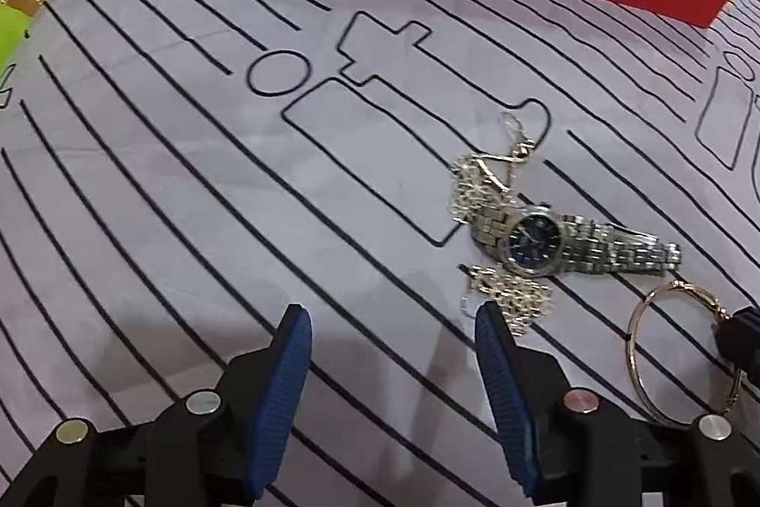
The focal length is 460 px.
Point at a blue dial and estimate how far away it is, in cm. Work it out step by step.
Pixel: (534, 242)
Opposite edges: (534, 215), (534, 273)
Size in the image = 273 - 215 = 58 px
True size ≈ 2.0 cm
Depth = focal length · true size / size in the image = 460 · 2.0 / 58 = 15.9 cm
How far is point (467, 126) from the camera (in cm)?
17.5
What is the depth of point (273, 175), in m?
0.156
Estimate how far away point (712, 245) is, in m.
0.165
